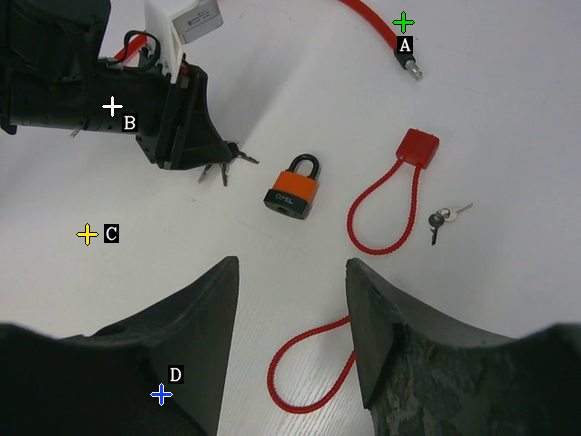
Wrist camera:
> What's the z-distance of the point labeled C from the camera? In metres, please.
0.429
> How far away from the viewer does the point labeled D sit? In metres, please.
0.066
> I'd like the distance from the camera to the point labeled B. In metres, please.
0.284
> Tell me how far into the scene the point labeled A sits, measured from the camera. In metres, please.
0.438
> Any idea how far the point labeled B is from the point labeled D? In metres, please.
0.280
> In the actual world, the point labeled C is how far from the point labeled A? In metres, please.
0.469
